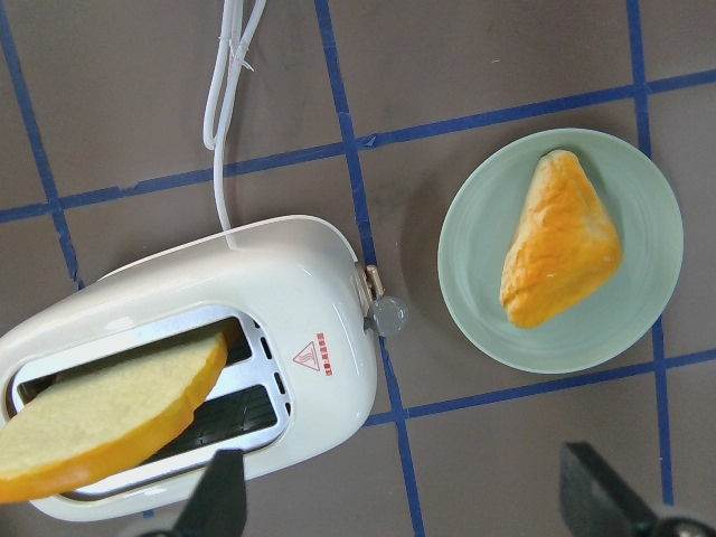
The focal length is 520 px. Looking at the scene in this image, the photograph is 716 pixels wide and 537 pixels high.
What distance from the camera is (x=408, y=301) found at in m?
0.445

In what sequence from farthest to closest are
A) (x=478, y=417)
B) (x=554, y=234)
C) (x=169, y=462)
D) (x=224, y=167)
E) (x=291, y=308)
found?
(x=478, y=417), (x=224, y=167), (x=554, y=234), (x=169, y=462), (x=291, y=308)

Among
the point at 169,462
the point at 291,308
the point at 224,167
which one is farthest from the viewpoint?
the point at 224,167

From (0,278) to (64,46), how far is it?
0.198m

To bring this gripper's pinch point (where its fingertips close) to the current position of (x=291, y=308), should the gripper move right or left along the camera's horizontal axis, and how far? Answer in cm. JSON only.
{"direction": "left", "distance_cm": 5.0}

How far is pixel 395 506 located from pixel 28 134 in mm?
450

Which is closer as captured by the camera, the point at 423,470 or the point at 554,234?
the point at 554,234

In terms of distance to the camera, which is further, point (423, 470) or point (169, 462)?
point (423, 470)

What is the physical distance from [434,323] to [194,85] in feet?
0.908

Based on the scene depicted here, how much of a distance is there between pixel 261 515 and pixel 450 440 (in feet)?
0.626

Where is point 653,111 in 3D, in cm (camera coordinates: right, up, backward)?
(23.4, 12.5, -41.8)

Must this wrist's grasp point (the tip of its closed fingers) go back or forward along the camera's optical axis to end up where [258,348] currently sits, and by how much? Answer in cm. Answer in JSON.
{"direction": "forward", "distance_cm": 12.5}

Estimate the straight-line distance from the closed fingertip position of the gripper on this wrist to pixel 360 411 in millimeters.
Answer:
138

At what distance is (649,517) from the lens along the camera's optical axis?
0.111 meters

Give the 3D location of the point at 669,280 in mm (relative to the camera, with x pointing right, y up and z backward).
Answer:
(252, -13, -426)

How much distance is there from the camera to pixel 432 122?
41.5 centimetres

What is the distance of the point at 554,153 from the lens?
40.3 cm

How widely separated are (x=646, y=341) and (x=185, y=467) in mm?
391

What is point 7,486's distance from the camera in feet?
0.685

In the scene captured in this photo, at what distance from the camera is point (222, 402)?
0.332 meters

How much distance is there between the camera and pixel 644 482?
48.8 centimetres

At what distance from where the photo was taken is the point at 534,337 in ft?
1.459

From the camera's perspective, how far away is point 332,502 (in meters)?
0.483

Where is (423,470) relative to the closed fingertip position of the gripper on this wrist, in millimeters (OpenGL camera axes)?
(44, -130, -318)

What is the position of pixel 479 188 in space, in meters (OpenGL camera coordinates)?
(0.091, 0.061, -0.413)

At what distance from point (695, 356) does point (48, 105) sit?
58.6 cm
